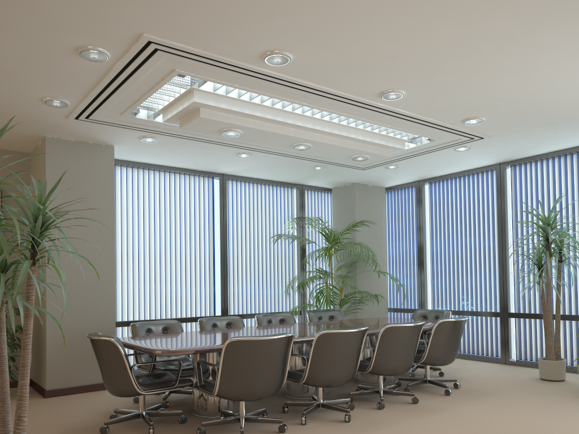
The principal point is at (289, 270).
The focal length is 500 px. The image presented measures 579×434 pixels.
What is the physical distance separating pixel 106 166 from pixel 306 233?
3.93 m

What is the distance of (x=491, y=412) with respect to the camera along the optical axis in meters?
4.79

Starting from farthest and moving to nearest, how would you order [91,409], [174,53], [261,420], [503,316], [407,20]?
[503,316] → [91,409] → [261,420] → [174,53] → [407,20]

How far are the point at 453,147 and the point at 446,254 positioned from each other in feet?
7.86

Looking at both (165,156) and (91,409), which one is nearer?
(91,409)

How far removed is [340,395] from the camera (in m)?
5.59

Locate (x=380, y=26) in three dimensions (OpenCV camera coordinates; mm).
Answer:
(632, -1689, 3453)

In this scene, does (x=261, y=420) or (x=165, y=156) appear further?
(x=165, y=156)

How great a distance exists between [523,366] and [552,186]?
2.61 metres

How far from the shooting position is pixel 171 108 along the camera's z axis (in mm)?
4933

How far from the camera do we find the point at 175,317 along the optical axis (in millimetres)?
7573

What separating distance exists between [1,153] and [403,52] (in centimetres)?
519

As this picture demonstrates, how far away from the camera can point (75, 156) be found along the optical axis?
600 cm

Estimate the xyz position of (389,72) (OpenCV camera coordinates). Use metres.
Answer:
(0.84, -1.67, 4.22)

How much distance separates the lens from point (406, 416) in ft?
15.4

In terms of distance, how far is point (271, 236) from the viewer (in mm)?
8631

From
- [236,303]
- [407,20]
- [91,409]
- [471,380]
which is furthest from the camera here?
[236,303]

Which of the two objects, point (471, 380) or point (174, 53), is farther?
point (471, 380)

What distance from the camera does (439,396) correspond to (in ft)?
17.9

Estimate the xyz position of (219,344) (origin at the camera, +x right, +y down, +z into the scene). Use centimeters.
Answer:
(-61, 65, 430)

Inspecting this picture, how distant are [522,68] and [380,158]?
2.38 m

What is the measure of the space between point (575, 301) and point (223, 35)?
19.3 feet

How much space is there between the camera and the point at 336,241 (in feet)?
27.1
